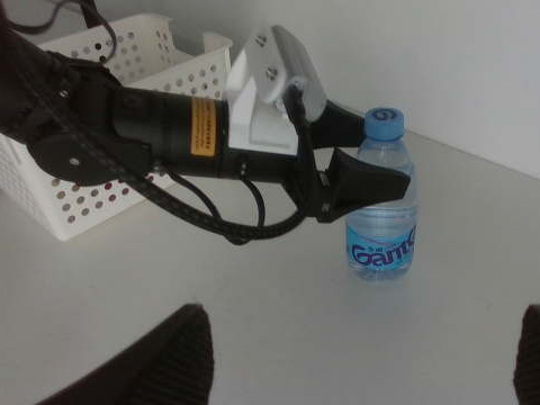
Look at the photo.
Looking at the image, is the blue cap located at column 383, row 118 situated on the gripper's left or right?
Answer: right
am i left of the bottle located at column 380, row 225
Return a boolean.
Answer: true
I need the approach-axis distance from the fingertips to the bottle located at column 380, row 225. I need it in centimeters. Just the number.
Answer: 31
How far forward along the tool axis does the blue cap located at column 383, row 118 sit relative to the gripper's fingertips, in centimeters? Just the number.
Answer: 30
